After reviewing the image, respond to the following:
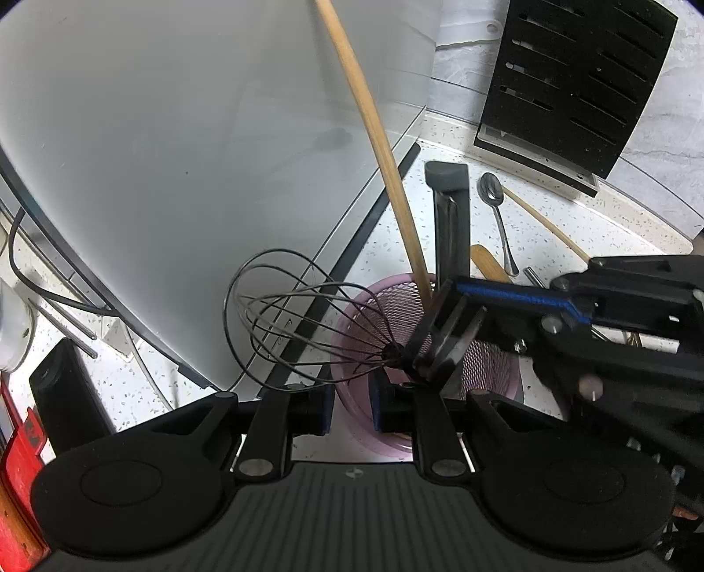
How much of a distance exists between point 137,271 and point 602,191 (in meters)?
0.46

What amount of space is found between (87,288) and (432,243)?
275 mm

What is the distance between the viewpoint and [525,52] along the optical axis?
0.21m

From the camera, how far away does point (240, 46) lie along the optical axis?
0.225ft

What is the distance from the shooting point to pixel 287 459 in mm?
63

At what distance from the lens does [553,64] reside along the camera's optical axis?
20.5cm

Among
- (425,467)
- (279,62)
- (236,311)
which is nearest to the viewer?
(425,467)

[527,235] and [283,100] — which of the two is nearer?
[283,100]

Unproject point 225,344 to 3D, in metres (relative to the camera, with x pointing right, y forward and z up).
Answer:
(-0.054, 0.129, -0.026)

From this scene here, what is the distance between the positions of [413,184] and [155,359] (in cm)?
28.6

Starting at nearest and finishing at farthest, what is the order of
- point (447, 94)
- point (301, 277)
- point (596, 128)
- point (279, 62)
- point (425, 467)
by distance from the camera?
point (425, 467)
point (279, 62)
point (301, 277)
point (596, 128)
point (447, 94)

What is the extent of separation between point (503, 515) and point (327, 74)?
15.6 cm

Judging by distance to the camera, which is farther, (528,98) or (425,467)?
(528,98)

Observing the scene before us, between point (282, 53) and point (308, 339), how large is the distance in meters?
0.17

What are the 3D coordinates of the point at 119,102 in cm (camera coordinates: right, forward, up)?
(-4.8, 4.6, 3.7)

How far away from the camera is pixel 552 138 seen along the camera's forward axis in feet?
0.88

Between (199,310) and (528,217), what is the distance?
0.33 metres

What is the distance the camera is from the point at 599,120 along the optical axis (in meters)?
0.22

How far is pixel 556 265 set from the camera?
0.27m

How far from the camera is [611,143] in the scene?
9.10 inches

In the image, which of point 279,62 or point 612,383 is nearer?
point 612,383

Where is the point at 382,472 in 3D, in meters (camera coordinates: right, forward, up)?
(0.006, 0.058, -0.038)

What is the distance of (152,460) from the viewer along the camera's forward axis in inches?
2.06
